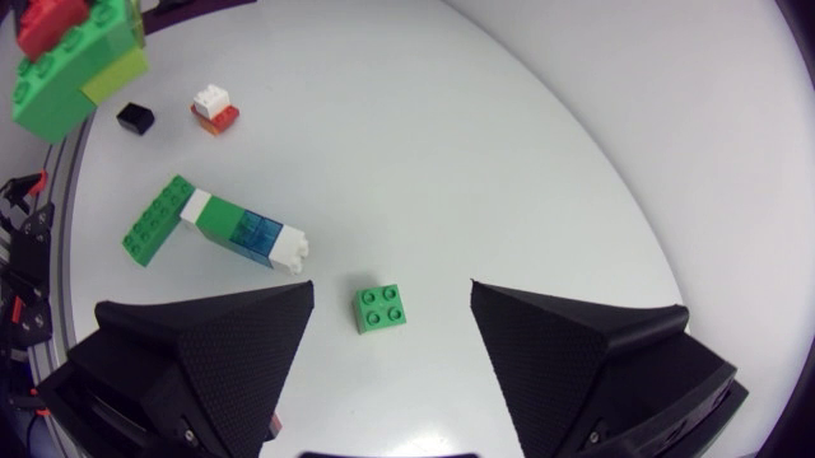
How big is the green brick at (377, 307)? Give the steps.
Real size ~ 3.4 cm
Opposite edges: (355, 312), (400, 302)
Size in the image = sqrt((400 - 355)**2 + (312 - 302)**2) = 46 px
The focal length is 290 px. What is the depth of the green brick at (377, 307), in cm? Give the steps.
Distance = focal length * real size / size in the image = 290 * 3.4 / 46 = 21.4 cm
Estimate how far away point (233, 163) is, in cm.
27.4
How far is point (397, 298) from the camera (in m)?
0.211
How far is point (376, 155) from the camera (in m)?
0.323
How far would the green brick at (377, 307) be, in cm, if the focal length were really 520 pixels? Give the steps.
Distance = focal length * real size / size in the image = 520 * 3.4 / 46 = 38.4 cm
